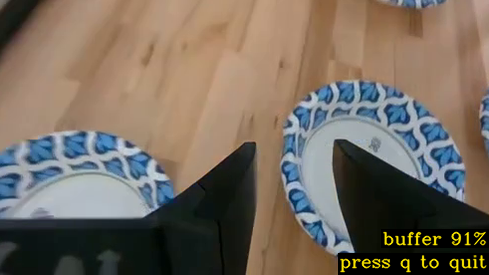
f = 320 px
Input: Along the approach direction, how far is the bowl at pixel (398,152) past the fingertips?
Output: 8.5 inches
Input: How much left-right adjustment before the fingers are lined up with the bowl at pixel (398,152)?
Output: right by 5.4 inches
